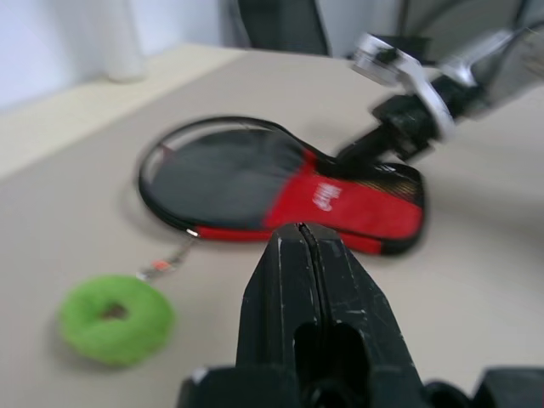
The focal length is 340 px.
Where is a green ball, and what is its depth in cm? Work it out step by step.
Location: (116, 319)
Endpoints: (70, 294), (162, 346)
Apparent size = √((162 - 70)² + (346 - 294)²) = 106 px
True size ≈ 6.9 cm
Distance = focal length · true size / apparent size = 340 · 6.9 / 106 = 22.1 cm
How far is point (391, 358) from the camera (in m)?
0.059
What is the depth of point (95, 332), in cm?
19.3
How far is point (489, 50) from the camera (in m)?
0.278
